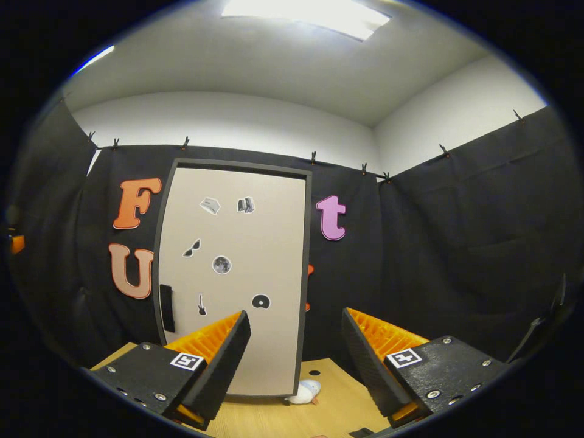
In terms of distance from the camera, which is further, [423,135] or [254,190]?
[423,135]

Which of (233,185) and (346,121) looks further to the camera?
(346,121)

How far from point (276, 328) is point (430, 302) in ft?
2.629

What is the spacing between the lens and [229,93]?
135.0 centimetres

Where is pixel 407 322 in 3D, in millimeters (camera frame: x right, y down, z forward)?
(625, 630, 784)

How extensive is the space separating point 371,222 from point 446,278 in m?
0.604

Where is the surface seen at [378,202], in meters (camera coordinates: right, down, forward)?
(0.576, -0.129, 1.206)

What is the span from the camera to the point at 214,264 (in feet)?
1.380

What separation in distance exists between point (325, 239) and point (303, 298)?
61.7 centimetres

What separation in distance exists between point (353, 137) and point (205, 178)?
5.125 feet

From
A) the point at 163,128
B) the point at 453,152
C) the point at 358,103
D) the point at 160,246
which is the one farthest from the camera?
the point at 358,103

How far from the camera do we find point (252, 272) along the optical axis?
0.437 metres

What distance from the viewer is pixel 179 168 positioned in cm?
44.8

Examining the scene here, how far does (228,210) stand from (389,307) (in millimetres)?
1058

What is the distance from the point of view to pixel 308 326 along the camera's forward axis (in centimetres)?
87.8

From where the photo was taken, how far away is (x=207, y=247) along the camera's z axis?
1.399 ft

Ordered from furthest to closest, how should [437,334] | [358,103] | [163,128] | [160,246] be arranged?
[358,103], [163,128], [437,334], [160,246]

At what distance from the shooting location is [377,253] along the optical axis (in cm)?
108.0

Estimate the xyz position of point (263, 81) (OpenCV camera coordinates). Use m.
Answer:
(-0.261, -1.405, 1.328)

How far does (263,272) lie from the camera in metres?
0.442

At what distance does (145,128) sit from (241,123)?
0.796 meters

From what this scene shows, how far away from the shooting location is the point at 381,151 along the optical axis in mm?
1605

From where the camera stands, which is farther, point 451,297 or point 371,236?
point 371,236
